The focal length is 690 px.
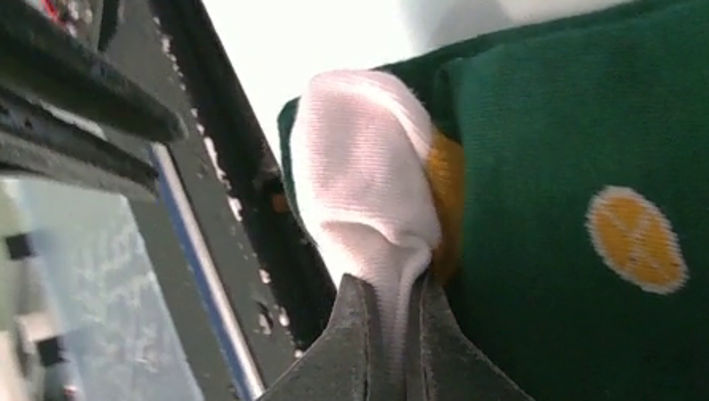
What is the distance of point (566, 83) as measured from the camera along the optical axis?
0.106m

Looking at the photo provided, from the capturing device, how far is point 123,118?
5.40 inches

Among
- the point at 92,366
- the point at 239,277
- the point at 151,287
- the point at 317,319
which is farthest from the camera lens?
the point at 92,366

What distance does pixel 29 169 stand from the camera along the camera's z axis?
0.147m

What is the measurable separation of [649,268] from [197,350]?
0.888ft

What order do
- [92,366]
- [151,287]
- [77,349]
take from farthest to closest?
[77,349]
[92,366]
[151,287]

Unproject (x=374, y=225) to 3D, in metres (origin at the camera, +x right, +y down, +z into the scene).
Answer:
(0.004, 0.005, 0.131)

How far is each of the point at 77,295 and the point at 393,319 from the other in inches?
20.92

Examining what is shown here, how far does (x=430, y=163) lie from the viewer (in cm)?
13.3

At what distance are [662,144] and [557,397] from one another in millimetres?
51

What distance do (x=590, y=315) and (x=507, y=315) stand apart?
0.71 inches

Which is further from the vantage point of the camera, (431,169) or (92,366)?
(92,366)

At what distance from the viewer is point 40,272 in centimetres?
73.8

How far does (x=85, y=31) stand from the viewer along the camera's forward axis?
1.220 feet

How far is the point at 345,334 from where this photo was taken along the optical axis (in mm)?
104

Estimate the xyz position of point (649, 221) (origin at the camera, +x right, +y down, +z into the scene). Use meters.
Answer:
(0.044, 0.003, 0.099)

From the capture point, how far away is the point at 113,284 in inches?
18.18

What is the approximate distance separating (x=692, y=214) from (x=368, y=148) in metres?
0.062

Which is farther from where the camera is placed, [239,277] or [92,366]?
[92,366]

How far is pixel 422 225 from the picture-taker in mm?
132

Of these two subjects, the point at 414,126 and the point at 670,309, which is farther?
the point at 414,126

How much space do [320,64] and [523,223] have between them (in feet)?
0.334

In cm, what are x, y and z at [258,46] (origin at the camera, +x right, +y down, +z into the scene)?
(-3.2, -5.1, 23.3)
